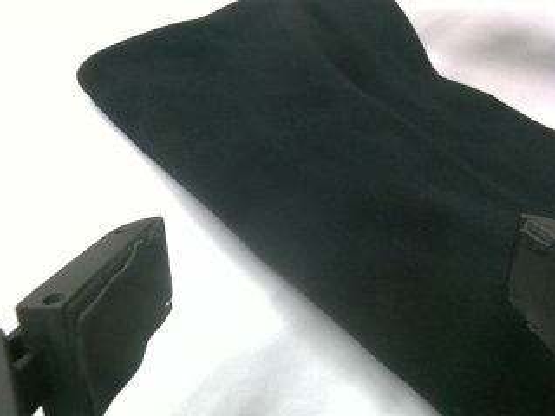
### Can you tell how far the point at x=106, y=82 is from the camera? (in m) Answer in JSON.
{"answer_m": 0.208}

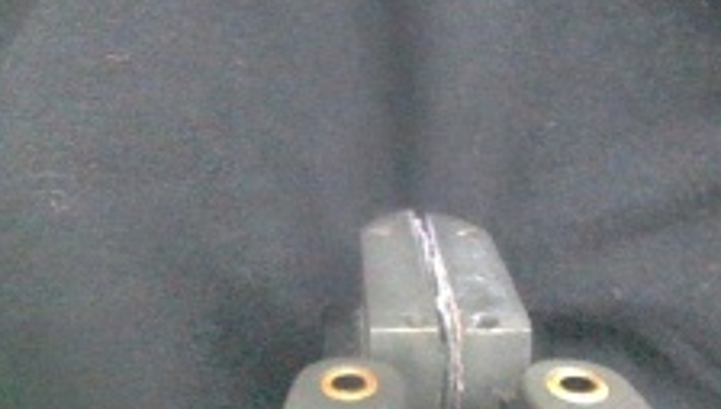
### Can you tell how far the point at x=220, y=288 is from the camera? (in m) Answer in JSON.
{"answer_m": 0.169}

